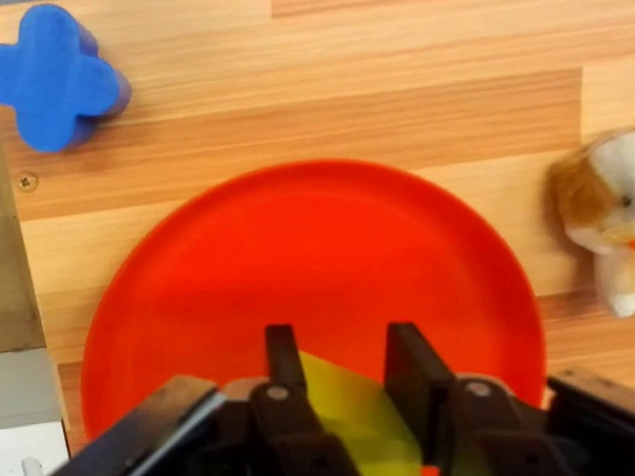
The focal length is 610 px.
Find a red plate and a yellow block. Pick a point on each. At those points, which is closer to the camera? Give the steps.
Red plate: at (313, 247), depth ≈ 24.3 cm
Yellow block: at (366, 432), depth ≈ 14.6 cm
Compare the depths: 14.6 < 24.3
Closer: yellow block
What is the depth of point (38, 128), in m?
0.19
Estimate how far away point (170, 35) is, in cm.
22.2
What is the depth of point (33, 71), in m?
0.19
